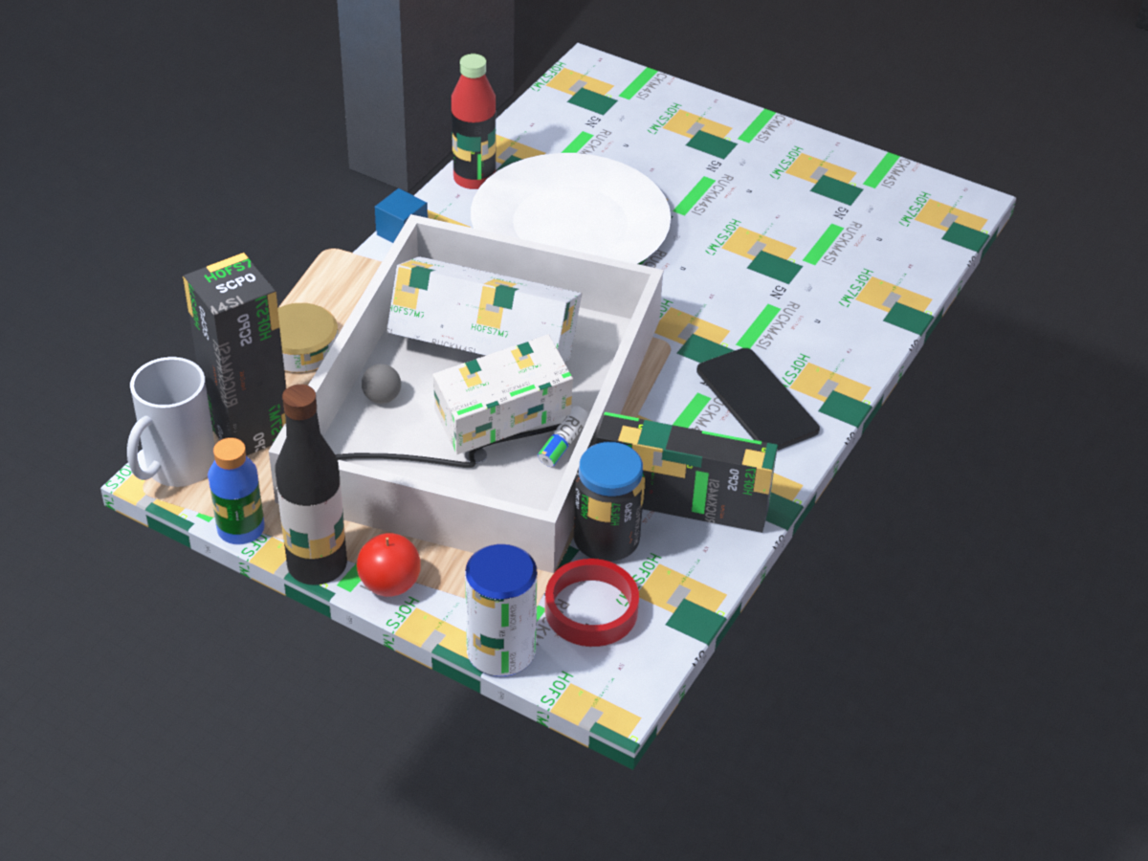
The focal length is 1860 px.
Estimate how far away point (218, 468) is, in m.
1.809
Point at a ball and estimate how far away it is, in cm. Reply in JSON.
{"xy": [381, 384], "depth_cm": 198.2}
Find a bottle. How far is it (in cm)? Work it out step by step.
Pixel: (309, 494)
Endpoints: (278, 488), (339, 480)
Span in the image = sqrt((339 - 278)^2 + (488 - 480)^2) = 62 px
Real span: about 5.8 cm
Depth = focal length * real span / span in the image = 1860 * 5.8 / 62 = 174.0 cm
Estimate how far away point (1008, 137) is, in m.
3.714
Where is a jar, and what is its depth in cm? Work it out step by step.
Pixel: (608, 501)
Endpoints: (604, 559), (612, 442)
Span in the image = sqrt((612 - 604)^2 + (559 - 442)^2) = 117 px
Real span: about 12.1 cm
Depth = focal length * real span / span in the image = 1860 * 12.1 / 117 = 192.4 cm
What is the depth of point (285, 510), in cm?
176.9
